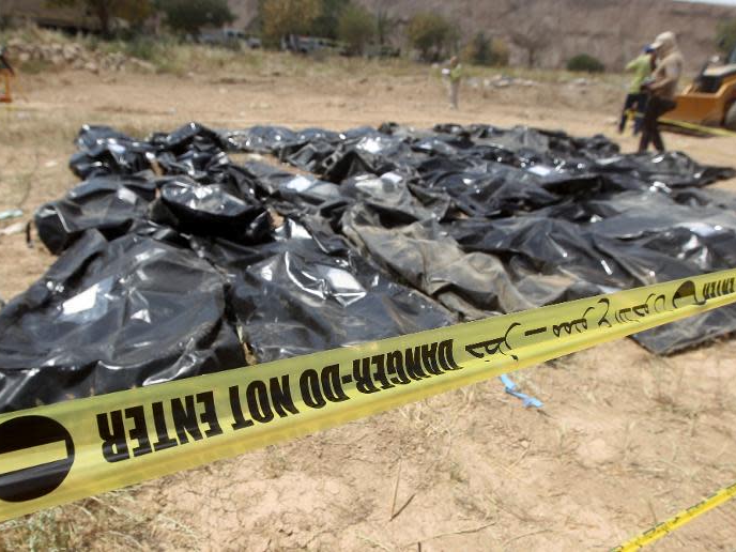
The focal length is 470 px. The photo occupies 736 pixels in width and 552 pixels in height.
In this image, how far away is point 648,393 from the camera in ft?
8.93

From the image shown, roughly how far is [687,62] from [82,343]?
256ft

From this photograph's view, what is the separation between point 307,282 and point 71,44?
1988cm

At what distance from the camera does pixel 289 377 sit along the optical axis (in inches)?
50.8

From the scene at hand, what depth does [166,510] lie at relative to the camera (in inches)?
72.4

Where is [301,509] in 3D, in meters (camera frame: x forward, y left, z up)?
(1.89, 0.27, -0.93)

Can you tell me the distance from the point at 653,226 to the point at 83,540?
4.59 metres

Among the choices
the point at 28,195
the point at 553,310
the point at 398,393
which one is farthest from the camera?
the point at 28,195

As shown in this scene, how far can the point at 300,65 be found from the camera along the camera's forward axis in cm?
2123

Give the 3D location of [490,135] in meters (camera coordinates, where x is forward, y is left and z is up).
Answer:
(8.70, -2.24, 2.57)

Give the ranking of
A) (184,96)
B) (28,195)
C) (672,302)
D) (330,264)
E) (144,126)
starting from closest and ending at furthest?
(672,302) < (330,264) < (28,195) < (144,126) < (184,96)

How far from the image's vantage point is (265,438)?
119 cm

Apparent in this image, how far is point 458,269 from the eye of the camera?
11.3ft

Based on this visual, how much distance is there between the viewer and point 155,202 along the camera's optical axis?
3.57 metres

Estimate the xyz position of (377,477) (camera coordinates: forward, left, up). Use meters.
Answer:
(2.07, -0.04, -0.88)

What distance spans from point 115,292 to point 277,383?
189cm

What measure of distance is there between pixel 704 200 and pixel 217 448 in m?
6.17

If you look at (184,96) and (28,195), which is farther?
(184,96)

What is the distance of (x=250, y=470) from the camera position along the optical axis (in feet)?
6.73

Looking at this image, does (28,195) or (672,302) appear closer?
(672,302)

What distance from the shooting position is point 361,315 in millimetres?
2881

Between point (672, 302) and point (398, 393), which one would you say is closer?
point (398, 393)

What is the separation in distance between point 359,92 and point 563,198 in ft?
43.7
